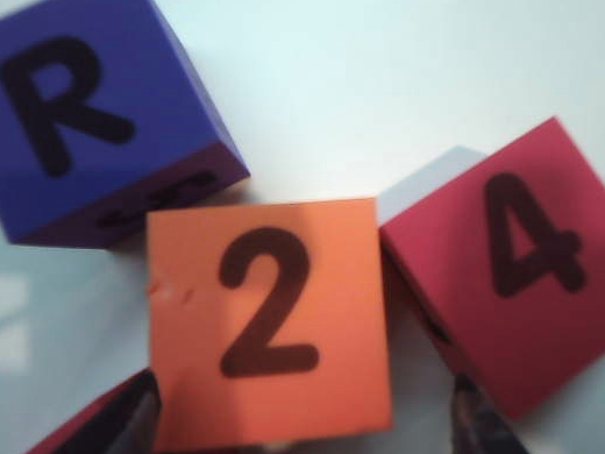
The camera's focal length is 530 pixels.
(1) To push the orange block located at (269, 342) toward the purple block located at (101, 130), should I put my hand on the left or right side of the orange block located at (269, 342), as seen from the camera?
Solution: Right.
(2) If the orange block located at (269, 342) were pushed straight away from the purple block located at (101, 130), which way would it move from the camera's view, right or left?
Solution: Right.
